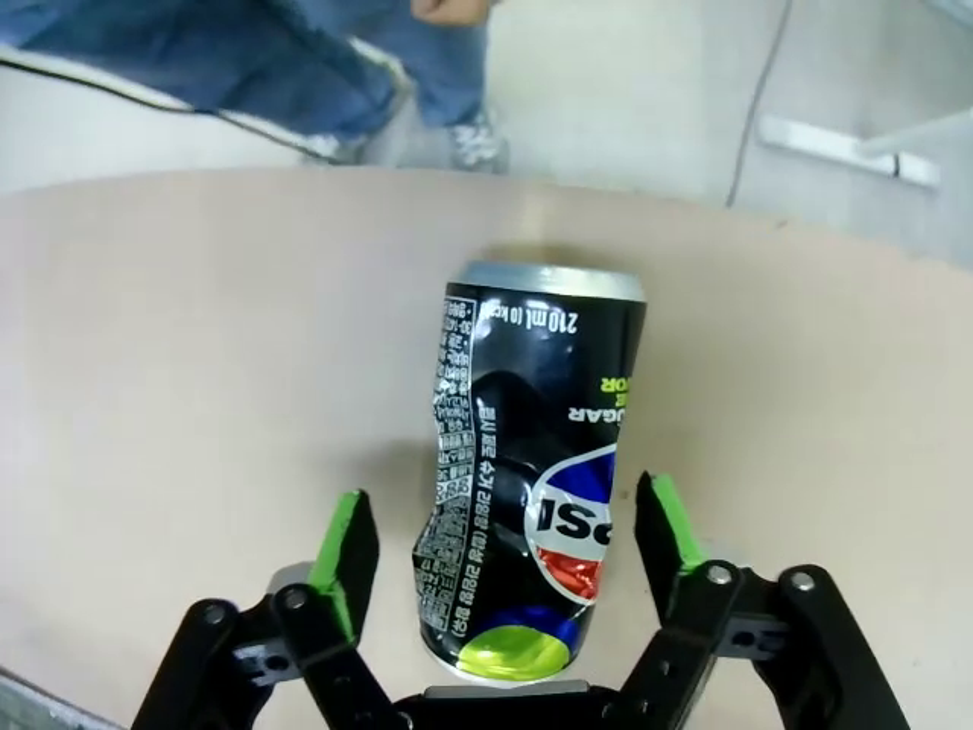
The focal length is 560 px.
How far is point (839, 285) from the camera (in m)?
0.16
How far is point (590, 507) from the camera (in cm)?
13.3
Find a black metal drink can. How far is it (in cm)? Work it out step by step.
Position in the image: (532, 488)
Endpoints: (437, 463), (614, 485)
Apparent span = √((614 − 437)² + (485 − 463)²) = 178 px
Physical span ≈ 4.5 cm
Depth = focal length × physical span / apparent span = 560 × 4.5 / 178 = 14.2 cm
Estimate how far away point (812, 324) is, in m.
0.16
